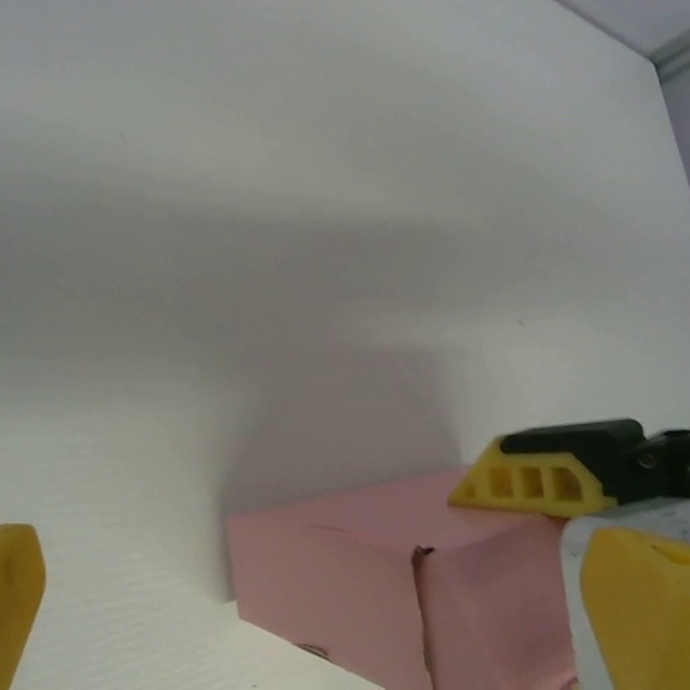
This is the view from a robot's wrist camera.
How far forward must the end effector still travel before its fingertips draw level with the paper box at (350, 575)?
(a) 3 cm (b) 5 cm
b
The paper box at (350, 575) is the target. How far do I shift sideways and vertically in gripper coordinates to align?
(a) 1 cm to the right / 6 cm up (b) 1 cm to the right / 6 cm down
b
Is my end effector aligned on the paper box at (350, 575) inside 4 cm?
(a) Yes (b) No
b
